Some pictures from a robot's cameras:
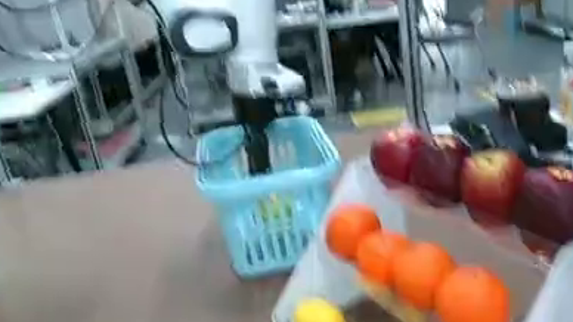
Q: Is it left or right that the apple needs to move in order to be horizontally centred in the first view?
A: Left
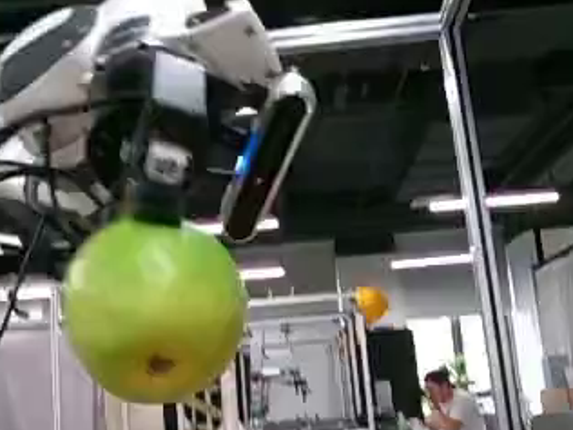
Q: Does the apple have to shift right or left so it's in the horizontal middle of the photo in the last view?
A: Right
